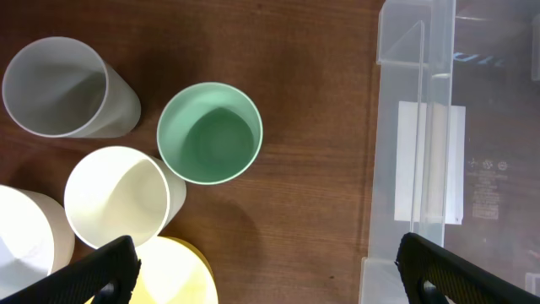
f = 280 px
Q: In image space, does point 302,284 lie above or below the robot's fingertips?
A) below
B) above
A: A) below
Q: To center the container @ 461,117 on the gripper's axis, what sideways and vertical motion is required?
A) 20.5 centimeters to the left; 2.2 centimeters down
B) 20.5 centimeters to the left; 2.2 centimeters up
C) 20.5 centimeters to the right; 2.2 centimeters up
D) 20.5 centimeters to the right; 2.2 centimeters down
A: D) 20.5 centimeters to the right; 2.2 centimeters down
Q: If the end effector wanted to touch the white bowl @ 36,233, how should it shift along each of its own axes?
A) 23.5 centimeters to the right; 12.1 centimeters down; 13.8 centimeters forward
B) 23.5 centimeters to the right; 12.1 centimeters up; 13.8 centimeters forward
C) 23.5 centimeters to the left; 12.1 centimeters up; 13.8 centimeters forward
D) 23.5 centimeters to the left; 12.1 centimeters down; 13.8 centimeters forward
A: D) 23.5 centimeters to the left; 12.1 centimeters down; 13.8 centimeters forward
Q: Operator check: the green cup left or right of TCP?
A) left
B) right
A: A) left
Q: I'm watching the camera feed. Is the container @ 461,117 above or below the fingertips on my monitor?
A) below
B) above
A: B) above
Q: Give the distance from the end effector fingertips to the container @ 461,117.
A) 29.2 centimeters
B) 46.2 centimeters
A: A) 29.2 centimeters
